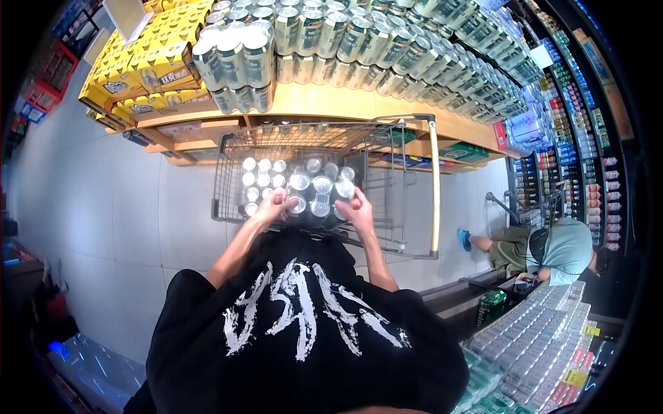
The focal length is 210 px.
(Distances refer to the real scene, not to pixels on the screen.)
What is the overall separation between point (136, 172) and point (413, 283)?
2590 mm

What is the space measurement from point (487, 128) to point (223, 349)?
1.41m

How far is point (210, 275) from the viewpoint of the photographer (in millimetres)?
384

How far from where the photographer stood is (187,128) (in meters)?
0.77

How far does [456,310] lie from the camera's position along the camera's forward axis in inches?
45.74

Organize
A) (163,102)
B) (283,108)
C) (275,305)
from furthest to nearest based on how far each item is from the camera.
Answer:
(283,108)
(163,102)
(275,305)

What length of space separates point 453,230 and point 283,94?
184.9cm

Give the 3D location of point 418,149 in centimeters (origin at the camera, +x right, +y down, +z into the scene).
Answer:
(56.6, -34.0, 116.0)

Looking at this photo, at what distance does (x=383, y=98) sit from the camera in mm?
763

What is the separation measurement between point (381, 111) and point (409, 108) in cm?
14.7

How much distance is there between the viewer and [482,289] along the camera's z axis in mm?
1348

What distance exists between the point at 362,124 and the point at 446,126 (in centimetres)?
44.6

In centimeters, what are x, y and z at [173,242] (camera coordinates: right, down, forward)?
(-107.5, 26.1, 121.7)

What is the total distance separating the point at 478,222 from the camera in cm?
166.2

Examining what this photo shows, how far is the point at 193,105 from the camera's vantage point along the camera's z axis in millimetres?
565

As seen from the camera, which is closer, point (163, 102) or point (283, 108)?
point (163, 102)

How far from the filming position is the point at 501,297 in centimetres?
105.7

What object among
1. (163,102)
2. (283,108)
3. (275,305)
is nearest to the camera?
(275,305)

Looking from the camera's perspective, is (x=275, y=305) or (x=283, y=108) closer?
(x=275, y=305)

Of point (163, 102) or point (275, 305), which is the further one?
point (163, 102)

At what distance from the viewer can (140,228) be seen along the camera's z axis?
130.3 cm

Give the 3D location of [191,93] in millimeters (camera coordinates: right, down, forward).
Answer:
(-410, -346, 489)

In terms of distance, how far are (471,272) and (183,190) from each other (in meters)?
2.60
